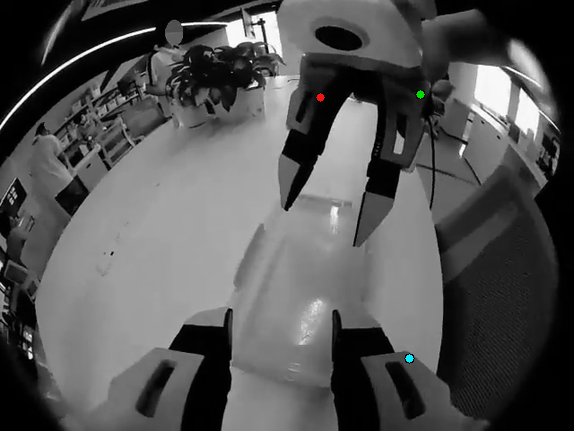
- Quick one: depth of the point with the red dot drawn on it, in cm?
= 11.4
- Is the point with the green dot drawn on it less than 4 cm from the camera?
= no
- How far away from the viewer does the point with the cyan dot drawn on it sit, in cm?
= 4.6
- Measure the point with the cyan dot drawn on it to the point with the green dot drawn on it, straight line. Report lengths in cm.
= 13.7
